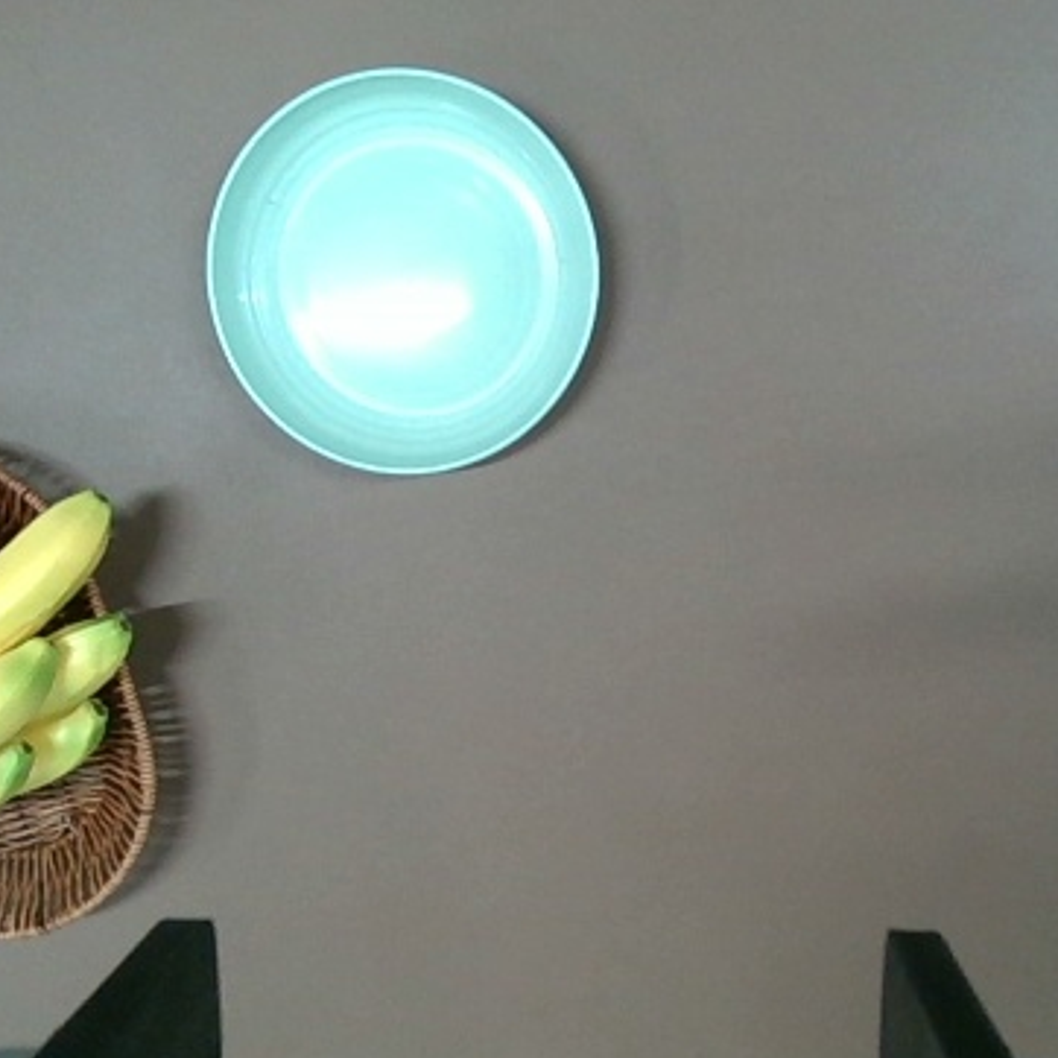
to get centred horizontally in the frame, the basket @ (24,869) needs to go right.
Sliding the basket @ (24,869) over to the plate @ (401,261) would move it in the image in this vertical direction: up.
Since the basket @ (24,869) won't move, the plate @ (401,261) must go to the left in the image to meet it.
